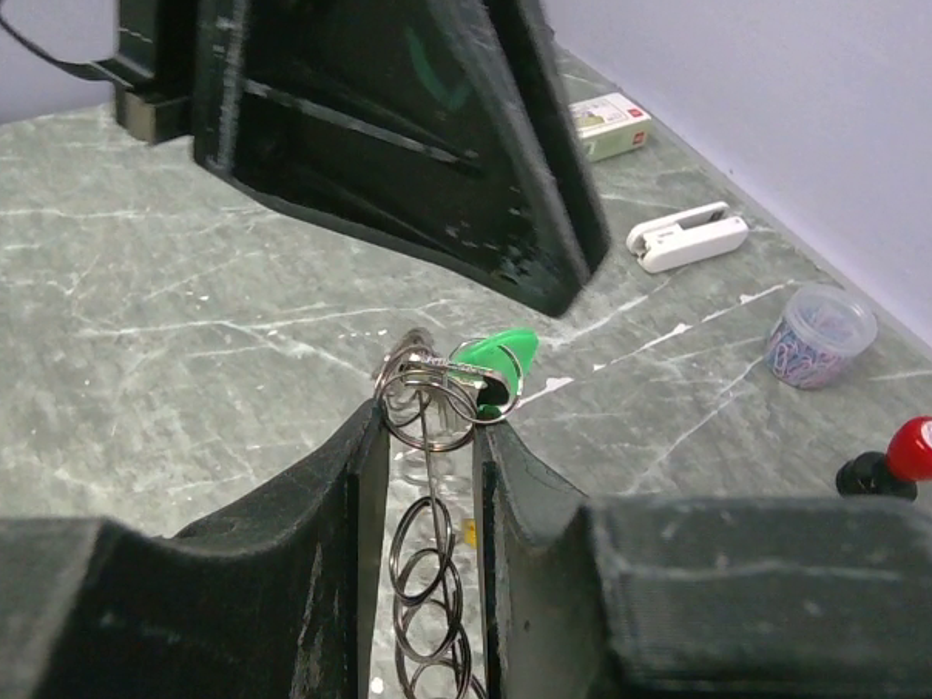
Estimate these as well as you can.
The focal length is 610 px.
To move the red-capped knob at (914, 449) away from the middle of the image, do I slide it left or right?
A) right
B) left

A)

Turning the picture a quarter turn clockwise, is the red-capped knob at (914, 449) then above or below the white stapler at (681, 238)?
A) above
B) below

B)

